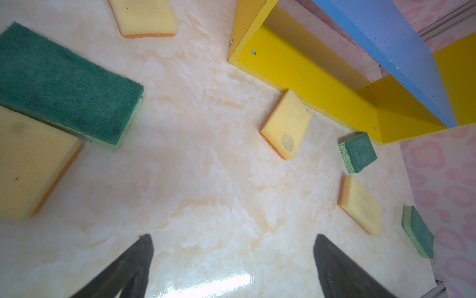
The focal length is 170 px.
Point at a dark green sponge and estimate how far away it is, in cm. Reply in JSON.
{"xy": [55, 87], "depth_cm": 15.4}
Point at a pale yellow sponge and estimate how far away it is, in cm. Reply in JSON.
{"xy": [283, 130], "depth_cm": 28.3}
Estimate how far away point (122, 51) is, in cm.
21.0
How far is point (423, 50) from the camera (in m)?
0.38
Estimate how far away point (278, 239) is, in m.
0.25
